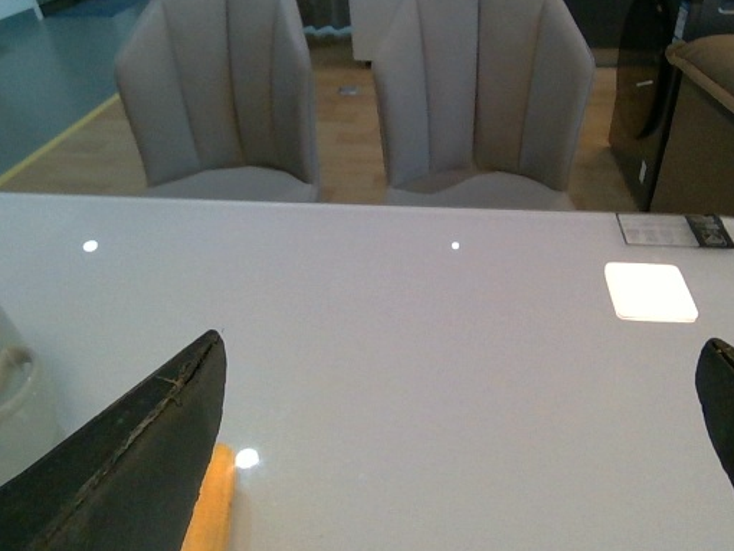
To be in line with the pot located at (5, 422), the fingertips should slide 280 millimeters to the left.
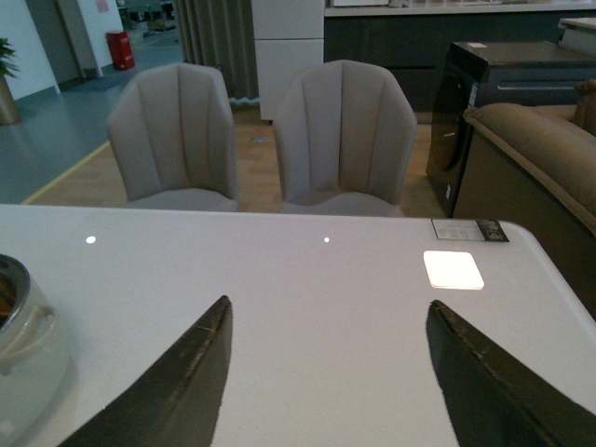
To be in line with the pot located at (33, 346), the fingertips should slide 273 millimeters to the left.
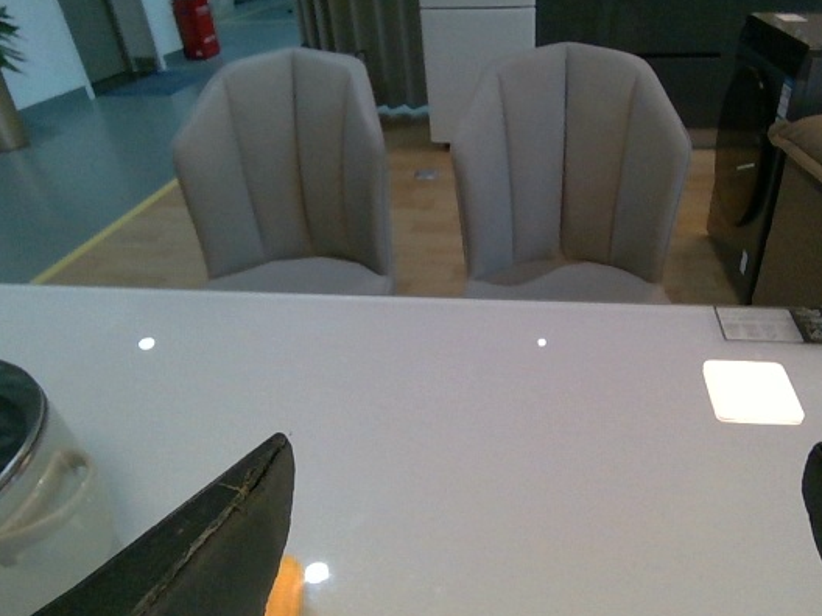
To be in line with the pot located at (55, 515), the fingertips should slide 279 millimeters to the left.
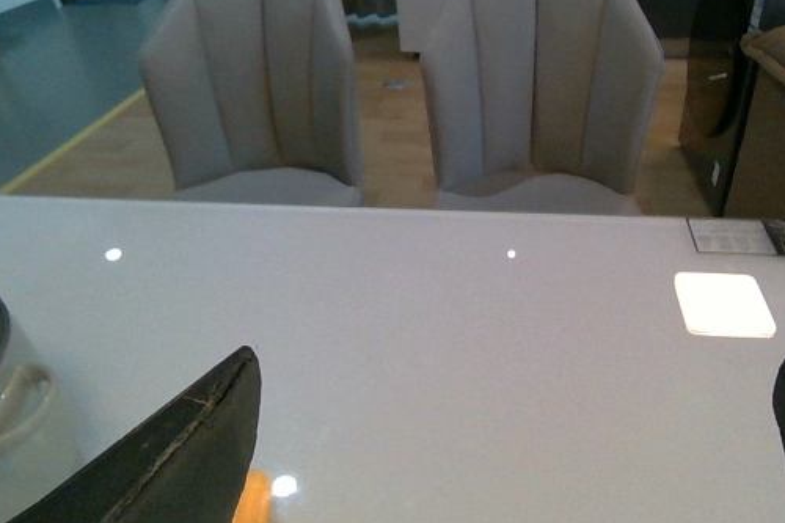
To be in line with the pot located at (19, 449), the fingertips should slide 281 millimeters to the left.
